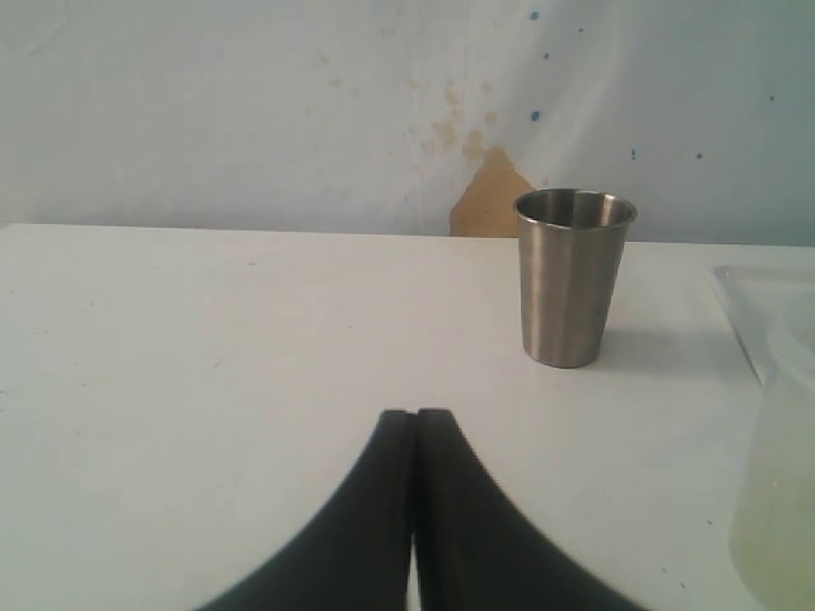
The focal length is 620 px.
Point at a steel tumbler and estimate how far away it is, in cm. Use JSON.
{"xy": [574, 275], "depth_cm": 43.8}
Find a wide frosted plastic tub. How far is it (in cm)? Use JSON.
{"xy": [777, 471], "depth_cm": 27.7}
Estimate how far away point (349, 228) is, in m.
0.765
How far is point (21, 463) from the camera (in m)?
0.387
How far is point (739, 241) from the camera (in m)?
0.733
